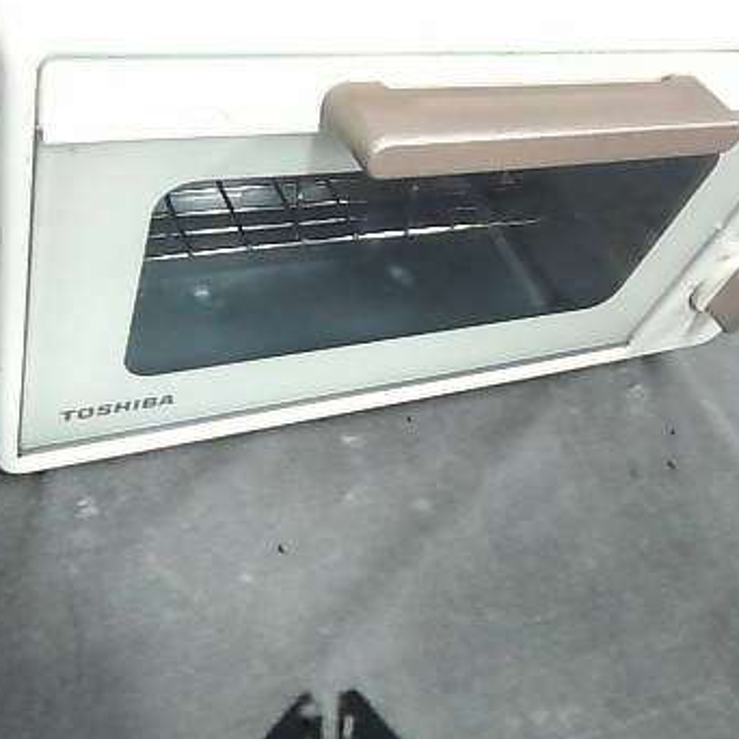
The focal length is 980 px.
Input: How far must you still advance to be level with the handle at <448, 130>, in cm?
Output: 15.7 cm
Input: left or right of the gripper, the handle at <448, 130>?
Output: right
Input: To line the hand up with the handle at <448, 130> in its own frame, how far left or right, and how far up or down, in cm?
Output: right 3.0 cm / up 6.9 cm
